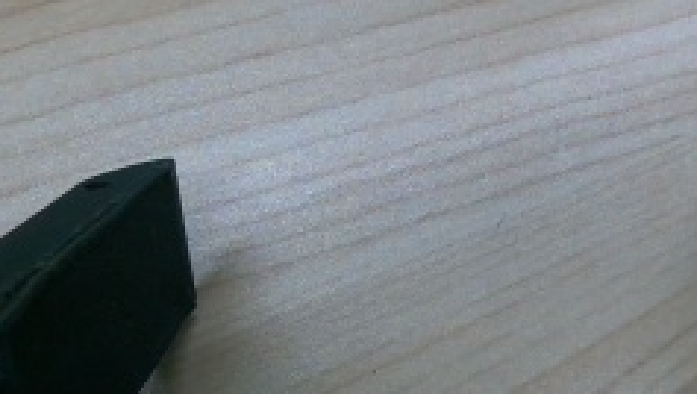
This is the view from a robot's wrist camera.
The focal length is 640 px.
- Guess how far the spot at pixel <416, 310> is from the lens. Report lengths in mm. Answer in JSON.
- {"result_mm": 96}
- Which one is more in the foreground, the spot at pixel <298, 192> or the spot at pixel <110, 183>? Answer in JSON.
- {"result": "spot at pixel <110, 183>"}
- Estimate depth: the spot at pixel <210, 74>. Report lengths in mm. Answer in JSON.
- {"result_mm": 119}
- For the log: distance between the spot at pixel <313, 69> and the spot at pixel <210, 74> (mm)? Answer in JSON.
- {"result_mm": 18}
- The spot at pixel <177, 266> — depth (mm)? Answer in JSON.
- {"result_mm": 87}
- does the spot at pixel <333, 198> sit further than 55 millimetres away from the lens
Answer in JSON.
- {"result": true}
